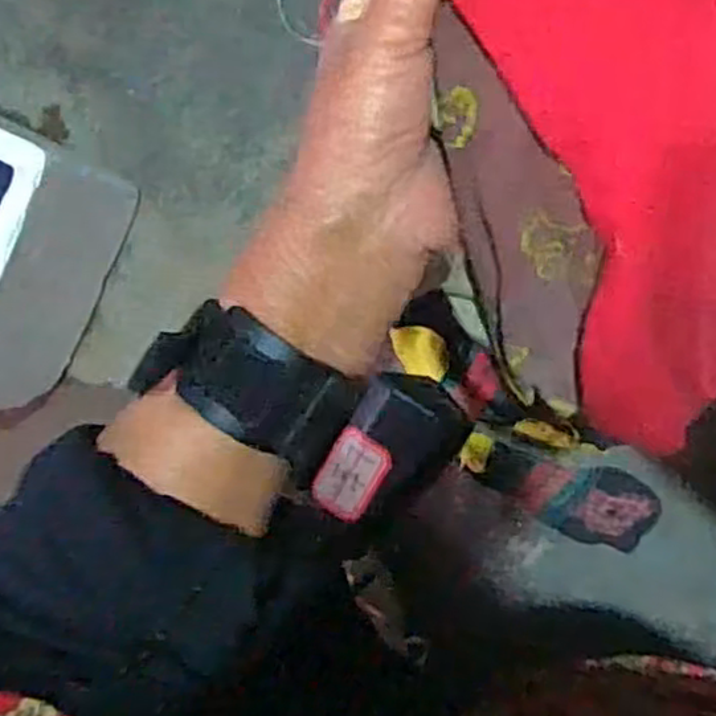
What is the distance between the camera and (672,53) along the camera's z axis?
0.845ft

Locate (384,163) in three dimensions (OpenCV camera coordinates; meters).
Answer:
(0.008, -0.061, 0.273)

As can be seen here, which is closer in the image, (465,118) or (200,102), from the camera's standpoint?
(465,118)

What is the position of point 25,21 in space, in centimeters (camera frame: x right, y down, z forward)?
(-25.3, -25.6, 67.2)

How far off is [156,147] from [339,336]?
0.431 meters

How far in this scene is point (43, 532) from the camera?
28.3 cm

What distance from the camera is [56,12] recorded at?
2.186ft

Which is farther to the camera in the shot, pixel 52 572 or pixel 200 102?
pixel 200 102

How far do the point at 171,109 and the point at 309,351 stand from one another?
1.436 ft

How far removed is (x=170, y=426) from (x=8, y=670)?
87 mm

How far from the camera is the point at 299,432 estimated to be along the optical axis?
29.1cm

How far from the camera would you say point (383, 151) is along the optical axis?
0.271m

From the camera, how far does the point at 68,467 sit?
0.291m

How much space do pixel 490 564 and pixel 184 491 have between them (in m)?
0.410

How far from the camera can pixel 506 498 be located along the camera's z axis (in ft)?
2.066

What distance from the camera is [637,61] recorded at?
0.855 ft

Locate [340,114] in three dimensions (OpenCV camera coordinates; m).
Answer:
(-0.005, -0.075, 0.268)

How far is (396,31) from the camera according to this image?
0.869 feet

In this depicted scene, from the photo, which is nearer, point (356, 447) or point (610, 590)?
point (356, 447)

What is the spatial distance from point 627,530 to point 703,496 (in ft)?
0.186

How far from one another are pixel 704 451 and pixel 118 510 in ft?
1.443
